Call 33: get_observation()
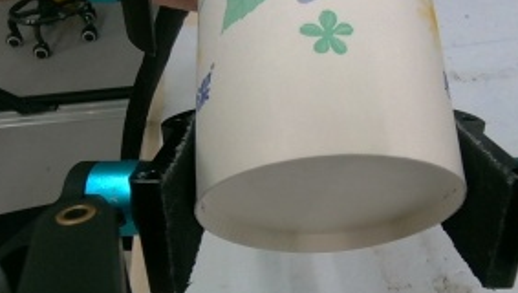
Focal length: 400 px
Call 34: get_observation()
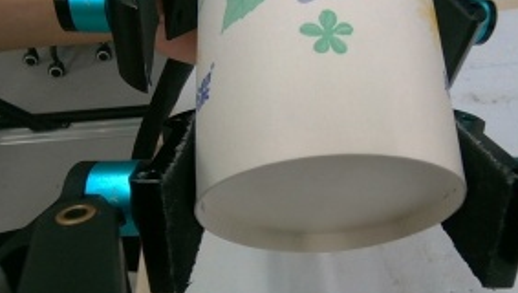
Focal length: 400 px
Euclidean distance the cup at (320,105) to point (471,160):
40mm
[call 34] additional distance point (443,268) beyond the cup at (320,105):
165mm
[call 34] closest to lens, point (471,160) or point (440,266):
point (471,160)
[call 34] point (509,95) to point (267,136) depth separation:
291mm
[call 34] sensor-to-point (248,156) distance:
66mm
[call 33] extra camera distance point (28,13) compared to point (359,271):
1647mm
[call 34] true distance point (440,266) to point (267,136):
210mm
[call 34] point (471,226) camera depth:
83mm
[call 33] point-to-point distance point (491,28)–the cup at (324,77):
464mm
